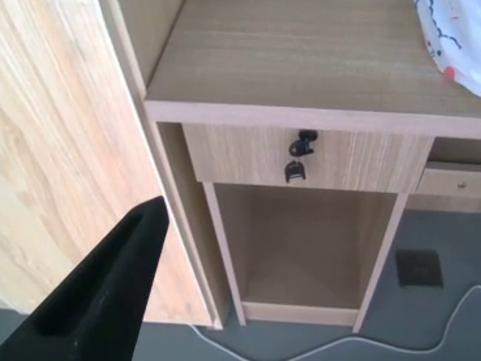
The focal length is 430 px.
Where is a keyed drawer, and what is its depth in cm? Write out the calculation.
Pixel: (359, 160)
Edges: (190, 152), (423, 165)
Span in the image = sqrt((423 - 190)^2 + (165 - 152)^2) = 233 px
True span: about 27.2 cm
Distance from the camera = focal length * true span / span in the image = 430 * 27.2 / 233 = 50.2 cm
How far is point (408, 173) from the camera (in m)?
0.519
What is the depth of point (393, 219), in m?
0.628
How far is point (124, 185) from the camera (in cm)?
53.7
